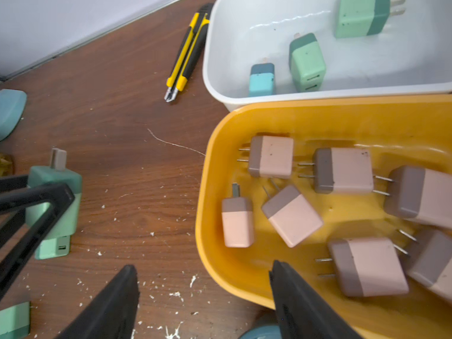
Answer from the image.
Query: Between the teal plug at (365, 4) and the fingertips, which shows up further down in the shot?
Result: The fingertips.
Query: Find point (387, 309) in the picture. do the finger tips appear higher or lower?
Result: Higher.
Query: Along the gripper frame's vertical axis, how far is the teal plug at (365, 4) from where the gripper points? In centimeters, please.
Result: 13.7 centimeters up.
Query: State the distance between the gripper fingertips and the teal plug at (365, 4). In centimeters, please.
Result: Approx. 31.0 centimeters.
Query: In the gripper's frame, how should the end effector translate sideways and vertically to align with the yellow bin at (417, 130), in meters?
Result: 0.191 meters to the right; 0.034 meters up.
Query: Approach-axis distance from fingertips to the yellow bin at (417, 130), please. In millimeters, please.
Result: Approx. 107 millimeters.
